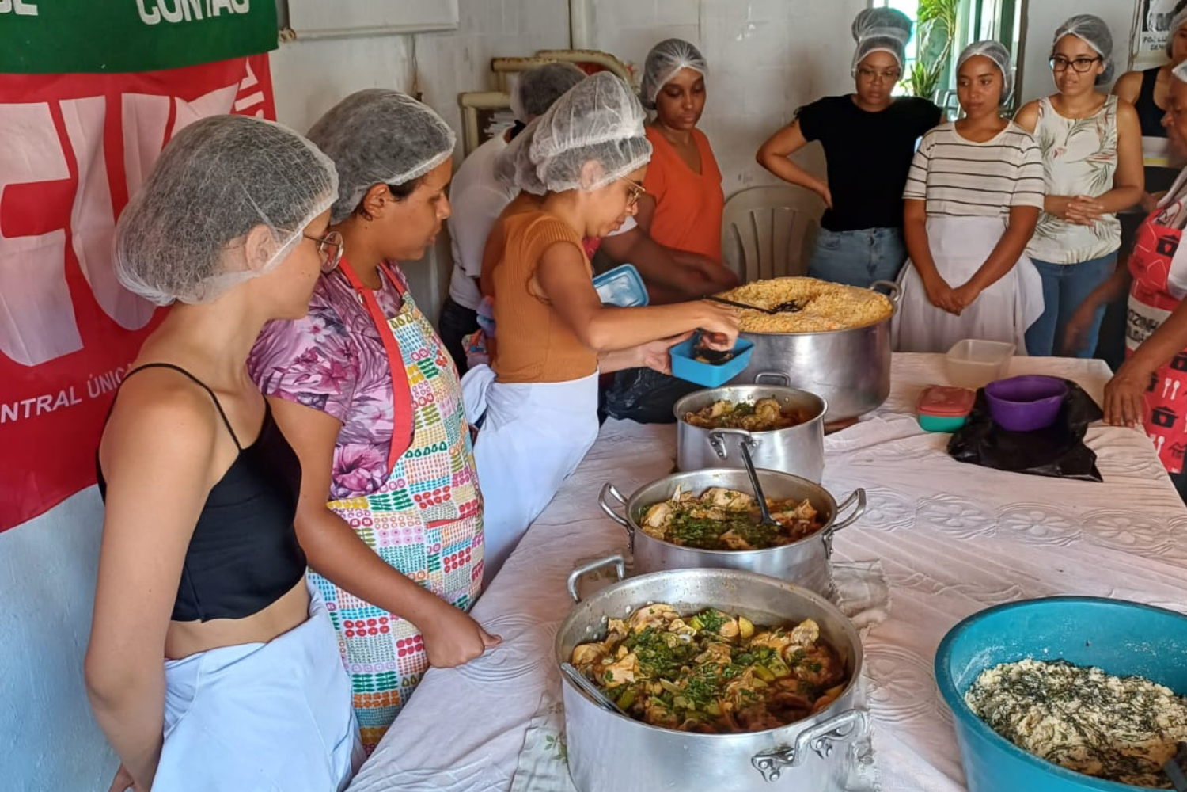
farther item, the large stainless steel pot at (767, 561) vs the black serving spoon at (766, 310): the black serving spoon
